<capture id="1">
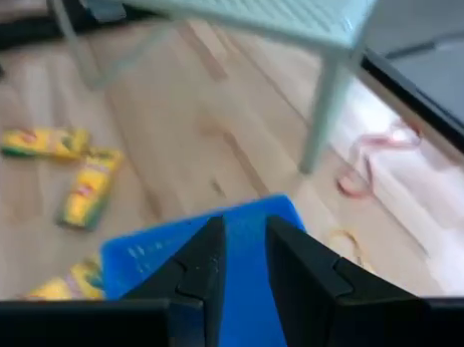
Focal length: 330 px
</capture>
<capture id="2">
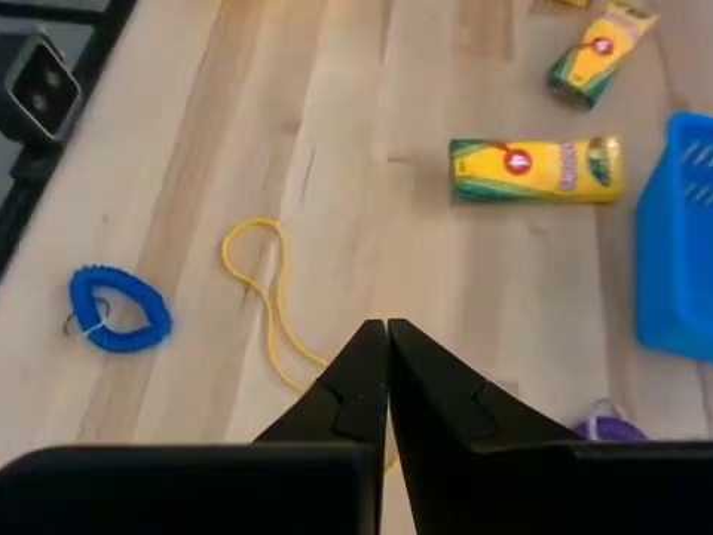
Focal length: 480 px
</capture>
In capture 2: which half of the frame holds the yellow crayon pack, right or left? right
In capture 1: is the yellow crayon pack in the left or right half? left
